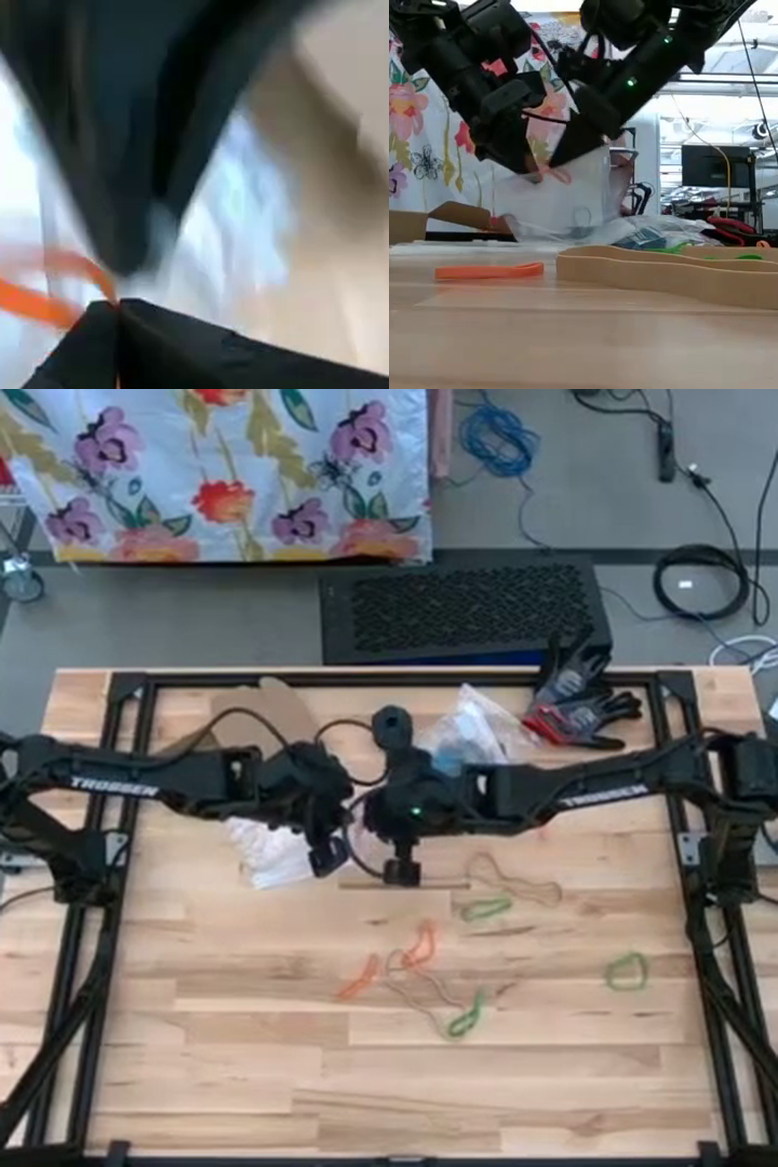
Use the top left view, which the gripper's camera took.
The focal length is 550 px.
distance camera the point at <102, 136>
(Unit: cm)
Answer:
10.1 centimeters.
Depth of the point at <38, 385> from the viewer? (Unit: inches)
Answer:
2.6 inches.
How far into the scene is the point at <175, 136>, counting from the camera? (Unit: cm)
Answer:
11.3 centimeters.
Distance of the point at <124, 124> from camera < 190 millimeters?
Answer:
Yes.
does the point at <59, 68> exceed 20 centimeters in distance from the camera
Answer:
No.
